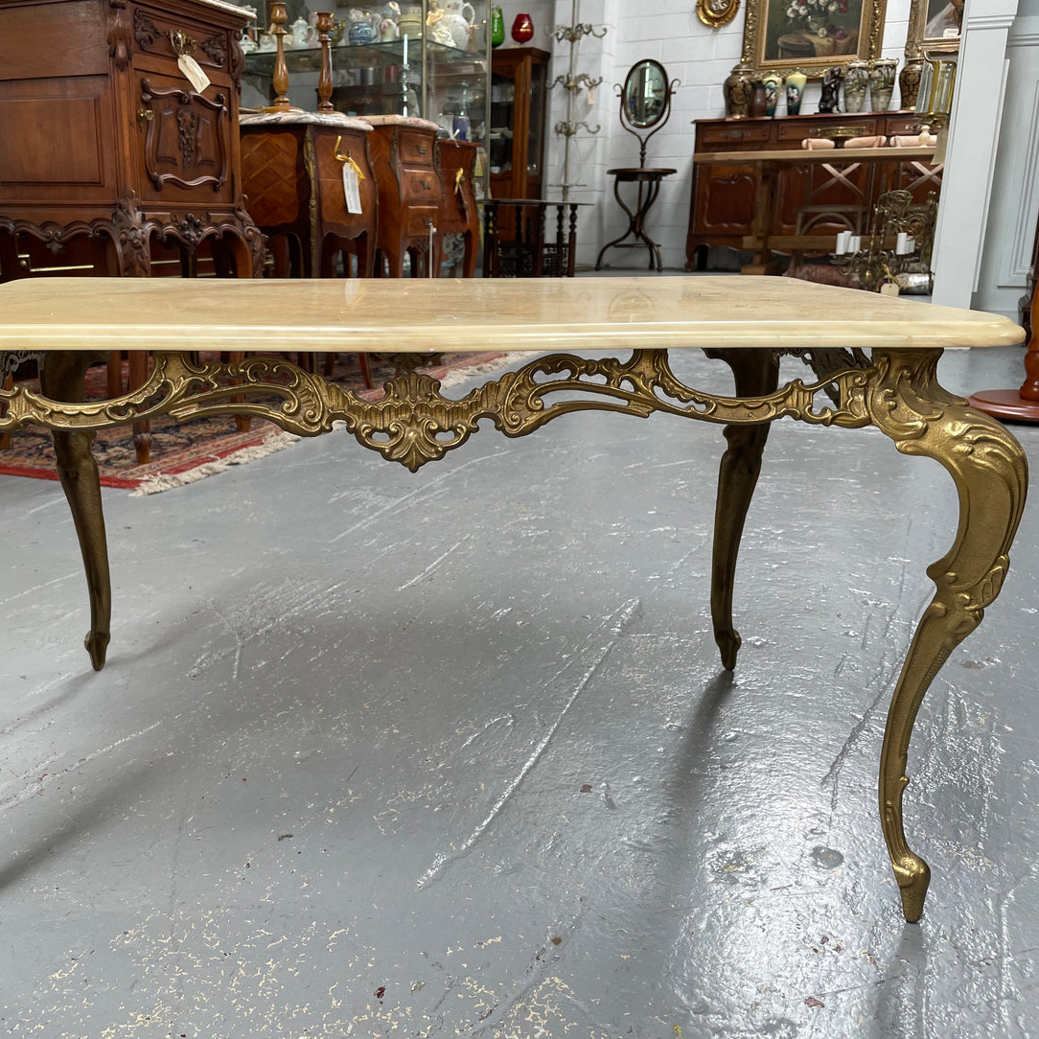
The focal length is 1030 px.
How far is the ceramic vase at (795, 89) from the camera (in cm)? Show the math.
Endpoints: (798, 69), (789, 115)
Real size: about 38.6 cm
Size in the image = sqrt((798 - 789)^2 + (115 - 69)^2) = 47 px
Depth = focal length * real size / size in the image = 1030 * 38.6 / 47 = 845.9 cm
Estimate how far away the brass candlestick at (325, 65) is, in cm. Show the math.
Endpoints: (324, 11), (326, 113)
Real size: about 38.7 cm
Size in the image = sqrt((326 - 324)^2 + (113 - 11)^2) = 102 px
Depth = focal length * real size / size in the image = 1030 * 38.7 / 102 = 390.8 cm
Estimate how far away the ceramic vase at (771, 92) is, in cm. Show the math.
Endpoints: (772, 72), (772, 116)
Real size: about 36.2 cm
Size in the image = 116 - 72 = 44 px
Depth = focal length * real size / size in the image = 1030 * 36.2 / 44 = 847.4 cm
